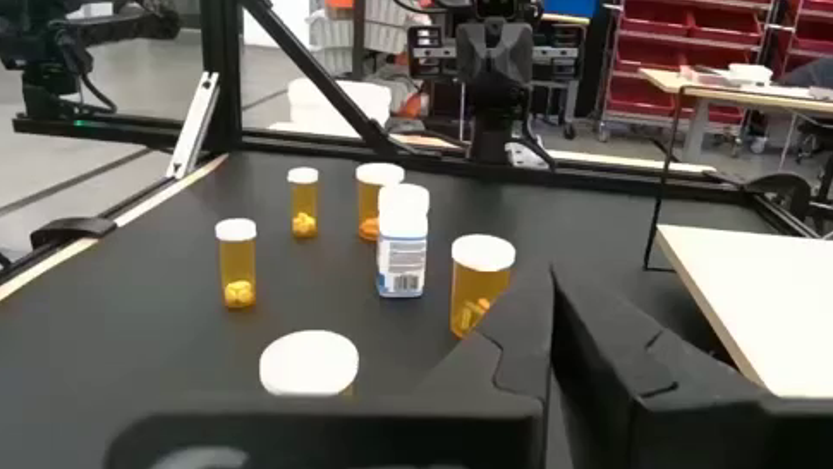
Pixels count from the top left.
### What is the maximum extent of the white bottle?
Roughly 8.9 cm.

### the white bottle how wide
Roughly 3.7 cm.

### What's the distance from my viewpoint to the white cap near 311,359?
Roughly 26.5 cm.

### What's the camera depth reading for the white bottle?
Roughly 43.5 cm.

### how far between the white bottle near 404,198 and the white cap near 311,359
Roughly 18.6 cm.

